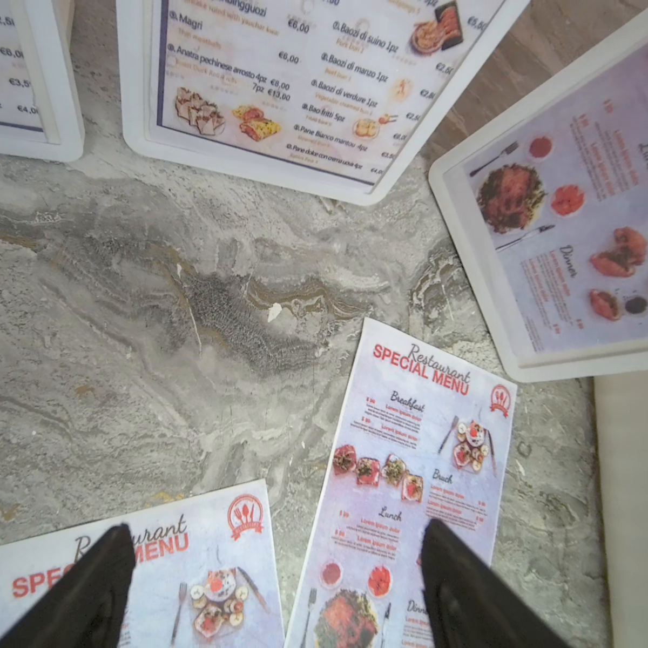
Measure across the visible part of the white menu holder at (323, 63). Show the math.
Physical size ≈ 16.9 cm
Opposite edges: (122, 102), (453, 102)
Size in the image = 453 - 122 = 331 px
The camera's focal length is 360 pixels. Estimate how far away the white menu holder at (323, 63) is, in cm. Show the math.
Distance from the camera = focal length * physical size / size in the image = 360 * 16.9 / 331 = 18.4 cm
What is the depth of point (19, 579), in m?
0.172
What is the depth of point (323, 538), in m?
0.218
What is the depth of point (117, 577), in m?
0.085
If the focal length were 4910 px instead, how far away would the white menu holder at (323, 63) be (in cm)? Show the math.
Distance from the camera = focal length * physical size / size in the image = 4910 * 16.9 / 331 = 250.7 cm
